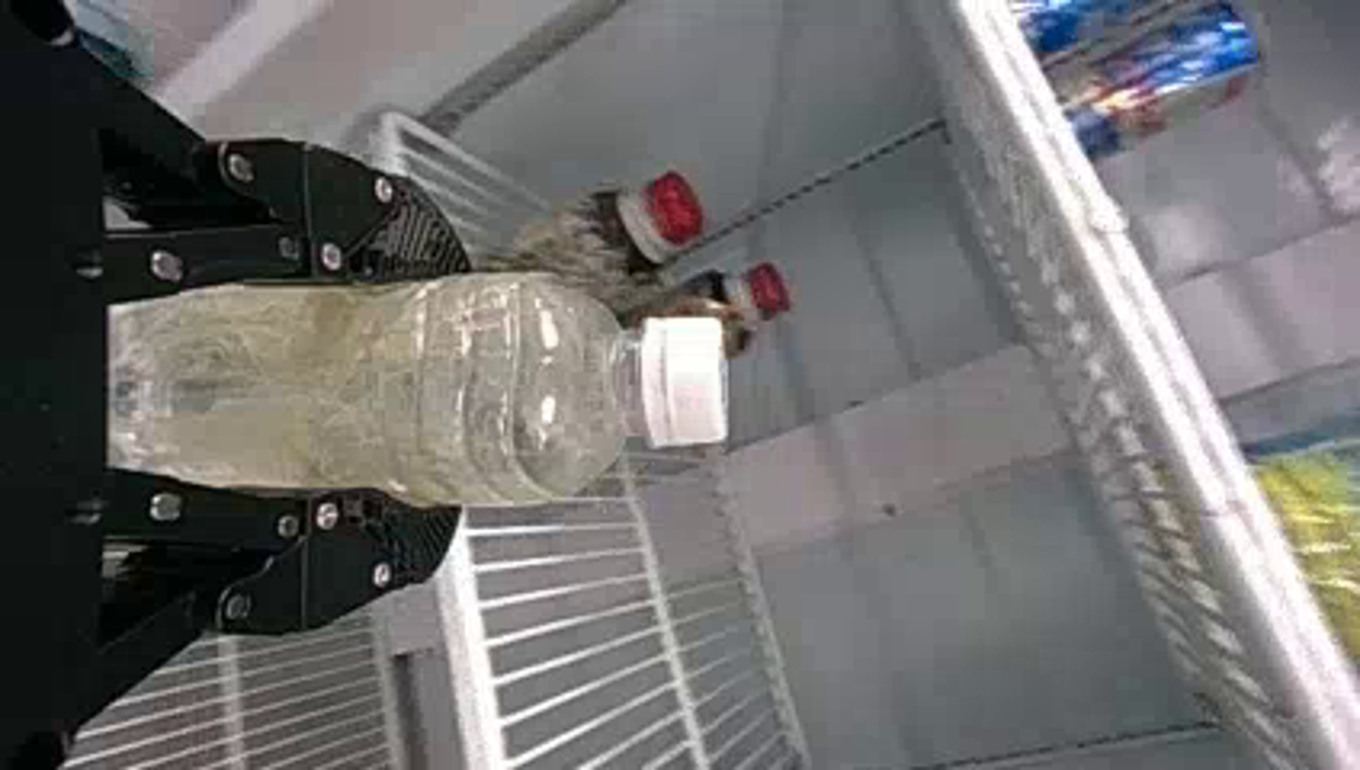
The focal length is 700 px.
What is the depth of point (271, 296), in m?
0.145
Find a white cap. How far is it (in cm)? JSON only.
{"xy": [681, 341], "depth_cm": 15.8}
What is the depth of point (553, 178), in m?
0.502
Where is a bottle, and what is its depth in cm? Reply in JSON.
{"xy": [450, 393], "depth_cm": 14.2}
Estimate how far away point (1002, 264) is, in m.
0.536
